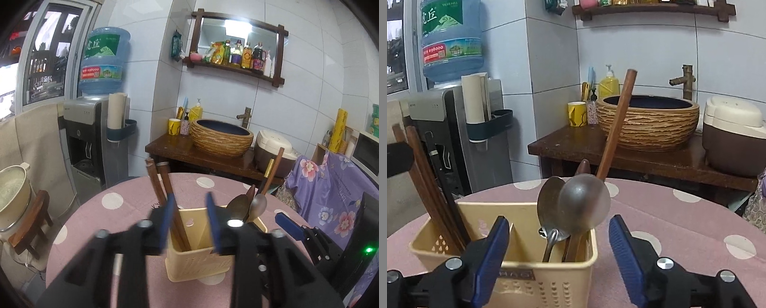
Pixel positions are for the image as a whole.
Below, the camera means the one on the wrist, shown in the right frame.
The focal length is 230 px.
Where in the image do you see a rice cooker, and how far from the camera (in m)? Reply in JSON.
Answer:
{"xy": [735, 135], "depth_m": 0.462}

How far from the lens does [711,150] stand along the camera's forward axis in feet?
1.78

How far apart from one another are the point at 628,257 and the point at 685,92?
3.034ft

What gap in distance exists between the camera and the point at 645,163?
633 millimetres

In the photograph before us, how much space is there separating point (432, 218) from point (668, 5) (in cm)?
101.9

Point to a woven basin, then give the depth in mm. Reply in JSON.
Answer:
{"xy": [647, 124], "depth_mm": 630}

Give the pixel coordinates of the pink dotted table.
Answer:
(749, 270)

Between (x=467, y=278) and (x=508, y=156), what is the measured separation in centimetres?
94.3

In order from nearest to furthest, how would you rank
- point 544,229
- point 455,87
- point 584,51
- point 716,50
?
point 544,229
point 455,87
point 716,50
point 584,51

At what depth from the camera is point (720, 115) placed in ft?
1.59

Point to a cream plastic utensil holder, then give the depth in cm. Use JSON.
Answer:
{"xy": [522, 295], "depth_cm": 13.8}

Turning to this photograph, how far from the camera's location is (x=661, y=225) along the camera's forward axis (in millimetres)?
371

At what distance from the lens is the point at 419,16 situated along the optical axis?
720 mm

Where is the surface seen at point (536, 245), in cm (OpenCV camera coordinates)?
(-3.7, 8.5, 19.6)

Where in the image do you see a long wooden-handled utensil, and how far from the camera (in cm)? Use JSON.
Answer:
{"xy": [615, 130], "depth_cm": 15.5}

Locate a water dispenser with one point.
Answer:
(457, 102)

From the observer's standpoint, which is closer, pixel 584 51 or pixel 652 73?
pixel 652 73

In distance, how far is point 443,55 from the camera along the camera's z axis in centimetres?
65.0

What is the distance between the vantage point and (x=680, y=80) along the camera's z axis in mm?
806

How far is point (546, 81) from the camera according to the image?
0.88 m

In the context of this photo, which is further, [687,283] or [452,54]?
[452,54]

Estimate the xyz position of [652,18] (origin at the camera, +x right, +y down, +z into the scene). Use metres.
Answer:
(0.358, -0.619, 0.855)

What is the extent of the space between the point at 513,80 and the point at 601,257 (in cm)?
73.9
